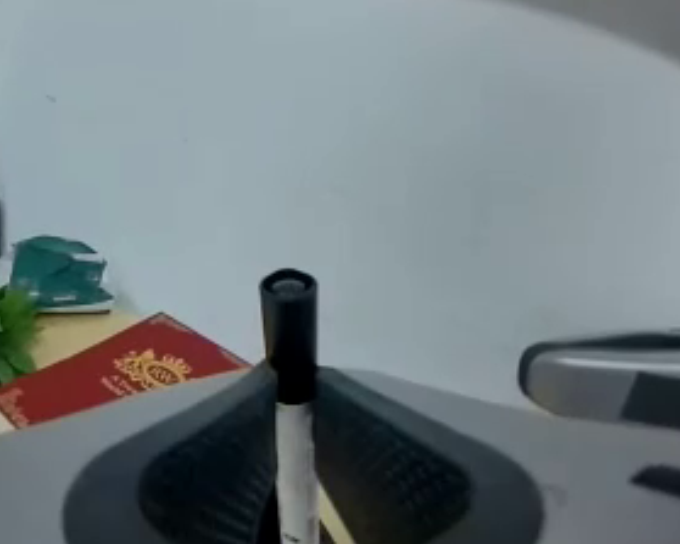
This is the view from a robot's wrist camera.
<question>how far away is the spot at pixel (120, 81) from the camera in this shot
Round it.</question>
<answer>53cm from the camera.</answer>
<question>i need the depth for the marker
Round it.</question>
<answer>It's about 12cm away.</answer>
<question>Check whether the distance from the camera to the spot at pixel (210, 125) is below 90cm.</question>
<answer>yes</answer>
